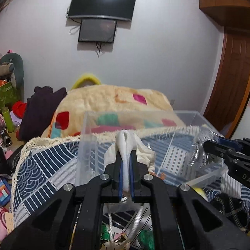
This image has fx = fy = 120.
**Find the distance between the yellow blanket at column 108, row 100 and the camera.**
Maybe 62.3 centimeters.

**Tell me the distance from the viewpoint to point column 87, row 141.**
About 17.0 centimeters.

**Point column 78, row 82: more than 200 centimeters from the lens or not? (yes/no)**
no

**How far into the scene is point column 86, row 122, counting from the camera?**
Close to 18.1 centimeters.

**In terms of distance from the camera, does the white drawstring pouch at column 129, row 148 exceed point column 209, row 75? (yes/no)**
no

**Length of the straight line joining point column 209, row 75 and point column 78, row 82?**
Just about 220.1 centimeters.

